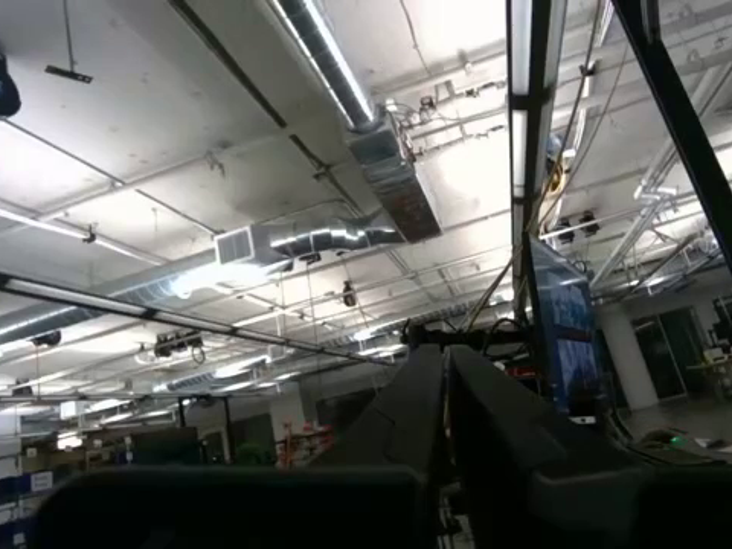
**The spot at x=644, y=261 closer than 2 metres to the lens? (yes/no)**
No

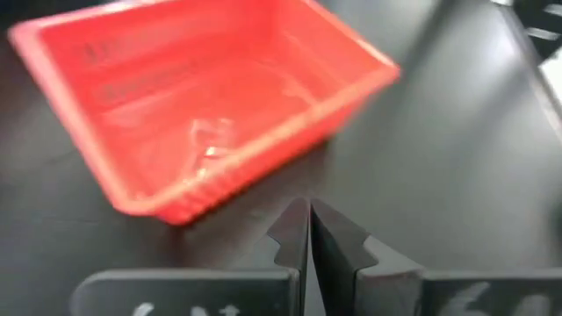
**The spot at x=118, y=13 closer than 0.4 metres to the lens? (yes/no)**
Yes

